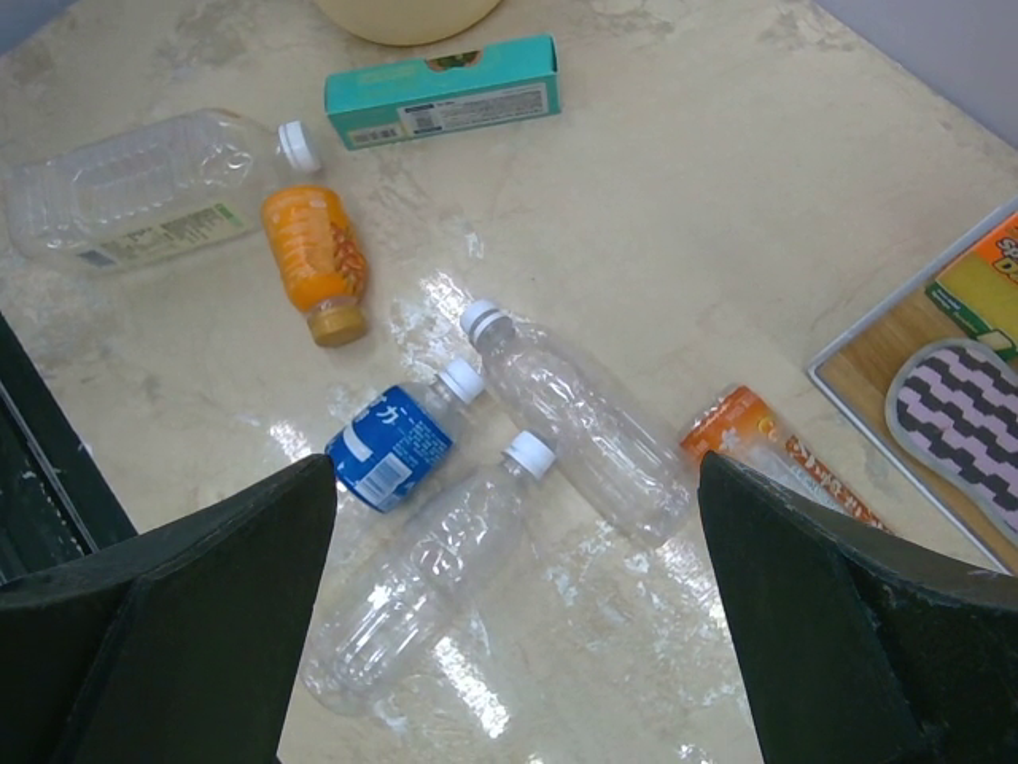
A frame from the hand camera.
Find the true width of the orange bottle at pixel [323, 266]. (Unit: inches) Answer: 2.5 in
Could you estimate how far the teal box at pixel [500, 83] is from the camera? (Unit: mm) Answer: 484 mm
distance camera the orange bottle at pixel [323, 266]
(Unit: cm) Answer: 46.1 cm
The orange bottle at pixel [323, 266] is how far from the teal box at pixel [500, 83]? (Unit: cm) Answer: 19.7 cm
